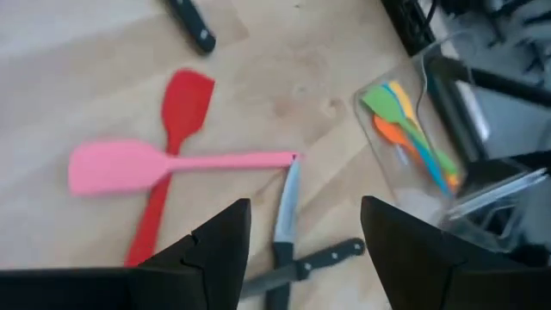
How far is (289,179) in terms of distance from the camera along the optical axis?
29.4cm

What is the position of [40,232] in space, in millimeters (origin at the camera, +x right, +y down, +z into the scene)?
(-159, 50, 185)

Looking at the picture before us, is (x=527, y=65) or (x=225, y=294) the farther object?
(x=527, y=65)

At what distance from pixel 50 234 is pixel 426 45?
1.796ft

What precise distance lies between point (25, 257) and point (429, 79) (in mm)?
557

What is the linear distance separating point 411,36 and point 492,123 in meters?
0.266

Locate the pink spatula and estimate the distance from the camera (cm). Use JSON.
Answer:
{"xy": [172, 164], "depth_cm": 22.6}

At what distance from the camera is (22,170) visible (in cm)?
18.5

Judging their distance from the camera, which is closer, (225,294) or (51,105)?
(225,294)

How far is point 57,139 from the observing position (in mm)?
198

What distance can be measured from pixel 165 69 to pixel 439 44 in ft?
1.489

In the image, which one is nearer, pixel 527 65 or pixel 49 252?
pixel 49 252

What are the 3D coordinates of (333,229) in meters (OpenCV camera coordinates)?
(0.064, 0.082, 0.320)

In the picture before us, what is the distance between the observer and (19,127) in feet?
0.616

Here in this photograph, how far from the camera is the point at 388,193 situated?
38.3 cm

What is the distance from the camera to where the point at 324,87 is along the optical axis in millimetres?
351

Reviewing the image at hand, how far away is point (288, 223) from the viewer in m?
0.281

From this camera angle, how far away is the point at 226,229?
7.7 cm
